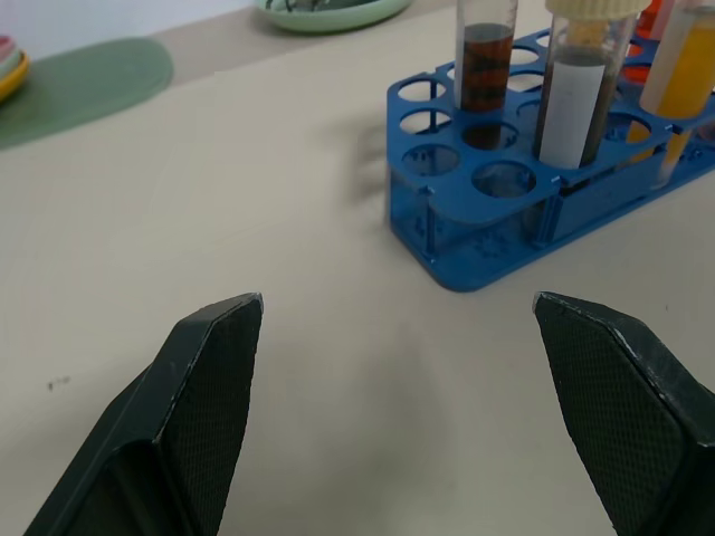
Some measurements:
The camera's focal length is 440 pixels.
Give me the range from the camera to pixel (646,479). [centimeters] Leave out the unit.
6.5

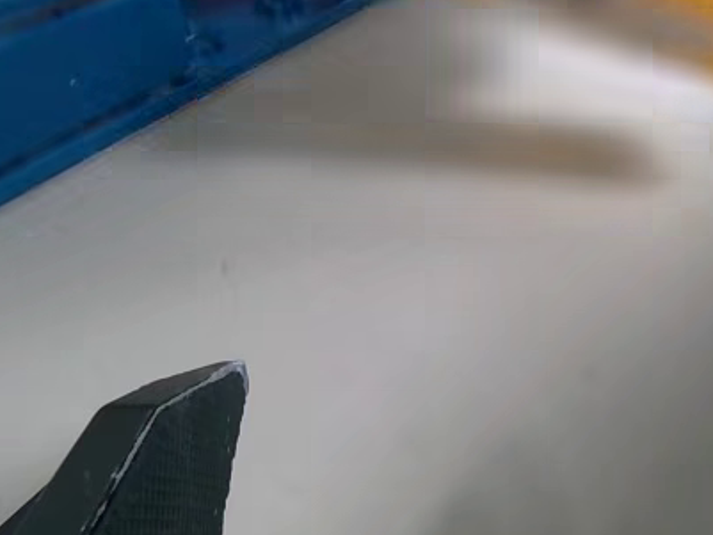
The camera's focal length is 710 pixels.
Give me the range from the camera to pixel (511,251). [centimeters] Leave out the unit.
16.8

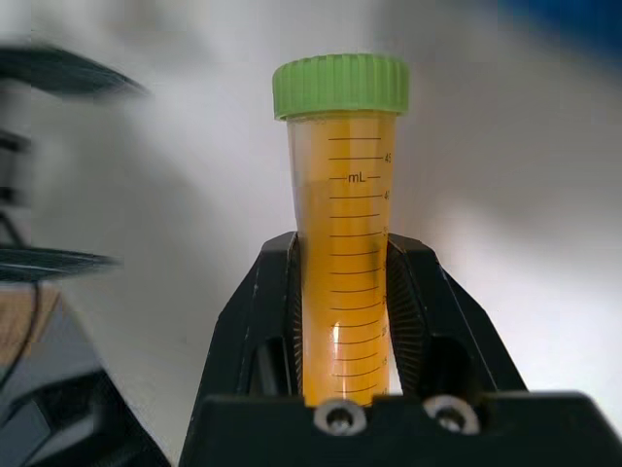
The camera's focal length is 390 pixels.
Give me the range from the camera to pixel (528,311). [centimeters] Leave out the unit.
12.2

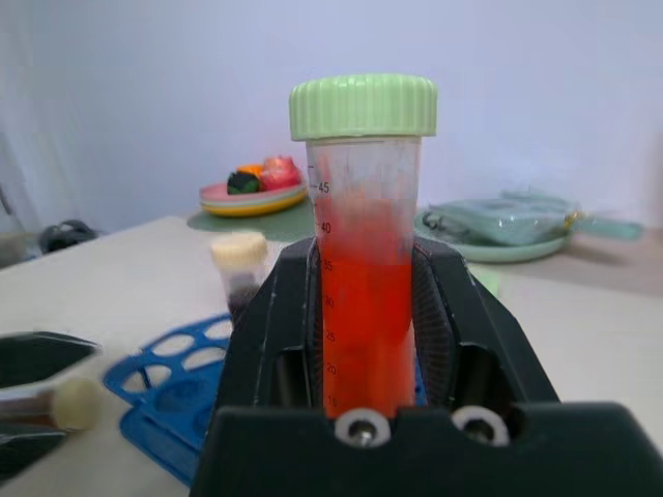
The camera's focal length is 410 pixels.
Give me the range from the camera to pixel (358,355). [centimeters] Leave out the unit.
9.8

